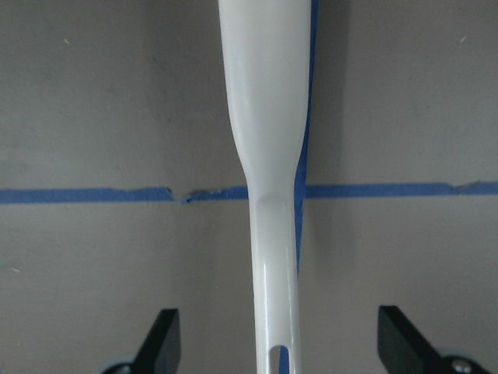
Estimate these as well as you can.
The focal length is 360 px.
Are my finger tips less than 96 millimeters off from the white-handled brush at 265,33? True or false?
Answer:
false
